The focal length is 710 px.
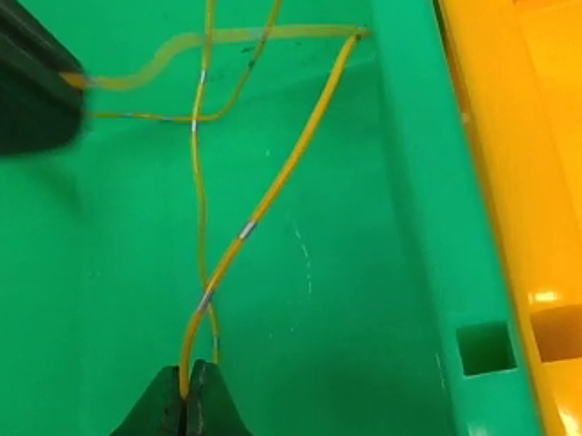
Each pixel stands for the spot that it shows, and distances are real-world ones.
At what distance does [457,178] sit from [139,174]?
0.132 metres

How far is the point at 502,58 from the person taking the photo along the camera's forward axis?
0.114m

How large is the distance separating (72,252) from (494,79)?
0.445 feet

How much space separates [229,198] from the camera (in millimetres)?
207

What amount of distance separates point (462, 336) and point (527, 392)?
1.1 cm

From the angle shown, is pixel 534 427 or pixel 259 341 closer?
pixel 534 427

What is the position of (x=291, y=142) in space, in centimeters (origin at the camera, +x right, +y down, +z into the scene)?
(0.0, -2.1, 21.0)

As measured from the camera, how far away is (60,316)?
189 millimetres

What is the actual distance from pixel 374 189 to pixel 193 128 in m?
0.059

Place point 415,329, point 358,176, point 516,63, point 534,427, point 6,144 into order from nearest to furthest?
point 534,427 < point 516,63 < point 6,144 < point 415,329 < point 358,176

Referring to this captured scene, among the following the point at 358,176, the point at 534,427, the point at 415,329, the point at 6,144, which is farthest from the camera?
the point at 358,176

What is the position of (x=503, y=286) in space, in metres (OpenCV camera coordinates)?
(0.029, 0.009, 0.099)

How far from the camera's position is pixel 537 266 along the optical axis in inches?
3.86

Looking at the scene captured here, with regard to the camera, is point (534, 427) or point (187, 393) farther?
point (187, 393)

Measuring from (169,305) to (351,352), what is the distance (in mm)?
53

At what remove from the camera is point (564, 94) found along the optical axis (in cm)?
19.3

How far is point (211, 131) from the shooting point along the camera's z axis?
0.719 feet

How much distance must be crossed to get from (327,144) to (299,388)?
0.070 m

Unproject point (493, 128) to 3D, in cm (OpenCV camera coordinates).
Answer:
(2.9, -1.3, 10.9)

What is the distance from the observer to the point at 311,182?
202 millimetres

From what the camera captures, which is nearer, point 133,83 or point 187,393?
point 187,393

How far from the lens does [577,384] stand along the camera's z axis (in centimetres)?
9.0

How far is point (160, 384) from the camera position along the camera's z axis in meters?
0.125
